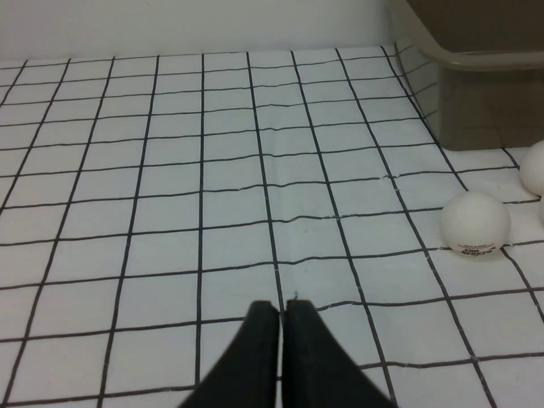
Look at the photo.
Find the real distance, not the image one, between pixel (394, 373) and pixel (149, 234).
[A] 52.2 cm
[B] 19.5 cm
[C] 31.9 cm
=> B
How far are pixel (60, 226) and pixel (123, 93) from each other?
[A] 78.8 cm
[B] 19.9 cm
[C] 157.0 cm
[D] 39.6 cm
=> B
Is pixel (174, 254) in front of pixel (123, 93), as seen from the camera?
[A] No
[B] Yes
=> B
how far away is pixel (396, 92) from pixel (174, 254)
[A] 53.6 cm
[B] 29.0 cm
=> B
Tell me: pixel (396, 92) or pixel (149, 234), which is nearer the camera?
[A] pixel (396, 92)
[B] pixel (149, 234)
=> B
Which of pixel (394, 373) and pixel (198, 182) is at the greater distance from the camera?
[A] pixel (394, 373)
[B] pixel (198, 182)
=> B
